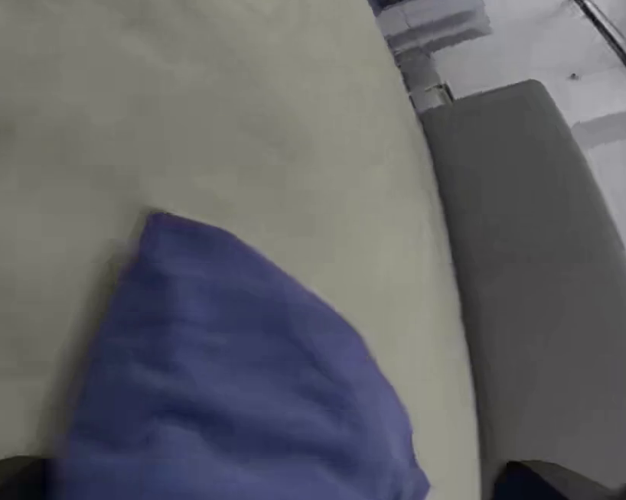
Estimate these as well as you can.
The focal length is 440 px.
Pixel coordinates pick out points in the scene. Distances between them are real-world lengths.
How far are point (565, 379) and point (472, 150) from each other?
31.2 inches
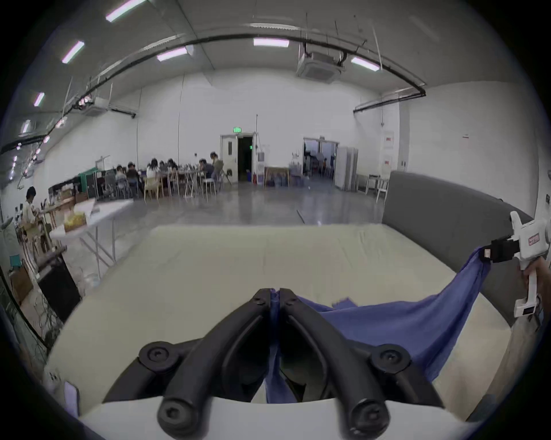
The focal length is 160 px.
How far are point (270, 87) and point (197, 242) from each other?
292.0 inches
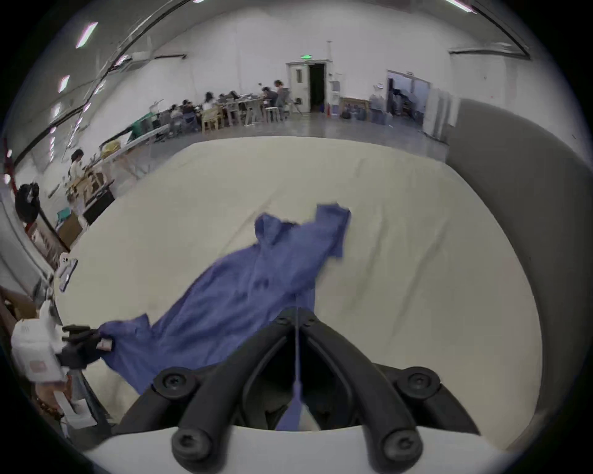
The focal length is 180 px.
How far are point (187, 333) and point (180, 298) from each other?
3.0 inches
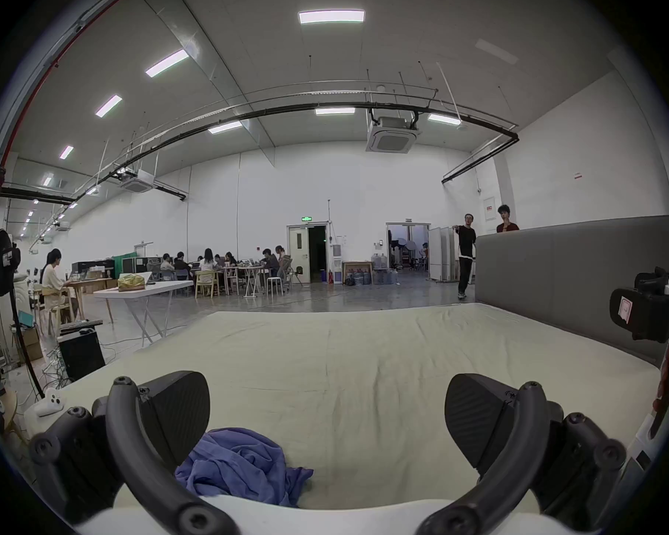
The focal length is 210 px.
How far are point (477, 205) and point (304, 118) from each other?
292.5 inches
